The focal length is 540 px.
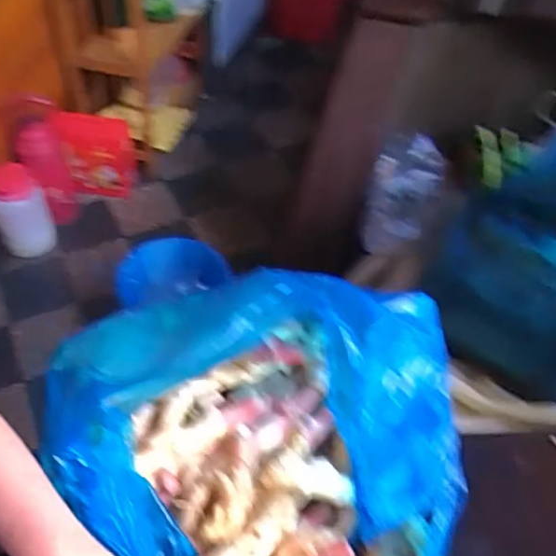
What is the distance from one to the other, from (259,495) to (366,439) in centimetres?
11.6

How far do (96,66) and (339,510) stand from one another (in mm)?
1970

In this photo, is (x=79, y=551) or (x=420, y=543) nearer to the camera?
(x=79, y=551)

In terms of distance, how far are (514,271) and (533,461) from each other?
0.405 metres

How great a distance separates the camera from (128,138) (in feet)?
6.832

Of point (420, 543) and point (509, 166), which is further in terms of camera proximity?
point (509, 166)

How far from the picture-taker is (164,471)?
0.422m

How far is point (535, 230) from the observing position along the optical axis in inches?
32.63

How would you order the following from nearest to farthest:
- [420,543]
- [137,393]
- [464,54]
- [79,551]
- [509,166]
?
[79,551] → [137,393] → [420,543] → [509,166] → [464,54]

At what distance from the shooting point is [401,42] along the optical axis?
1503 millimetres

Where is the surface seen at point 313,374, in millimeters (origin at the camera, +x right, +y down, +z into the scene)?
(25, 85, 464)

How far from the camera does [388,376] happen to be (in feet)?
1.158

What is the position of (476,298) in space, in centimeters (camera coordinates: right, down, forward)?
(26.4, 4.1, 85.3)

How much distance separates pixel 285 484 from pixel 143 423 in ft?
0.407

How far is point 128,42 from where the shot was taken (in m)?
2.252

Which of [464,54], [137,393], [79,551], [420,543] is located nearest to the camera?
[79,551]

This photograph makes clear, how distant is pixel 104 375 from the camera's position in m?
0.352

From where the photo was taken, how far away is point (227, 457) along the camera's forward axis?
0.435 m

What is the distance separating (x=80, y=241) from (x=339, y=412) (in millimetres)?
1733

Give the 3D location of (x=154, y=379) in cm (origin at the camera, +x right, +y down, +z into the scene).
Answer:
(-8.3, 6.8, 34.3)

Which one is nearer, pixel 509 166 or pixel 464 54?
pixel 509 166

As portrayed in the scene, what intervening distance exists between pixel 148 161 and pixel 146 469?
75.57 inches

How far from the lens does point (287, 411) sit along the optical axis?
0.468m
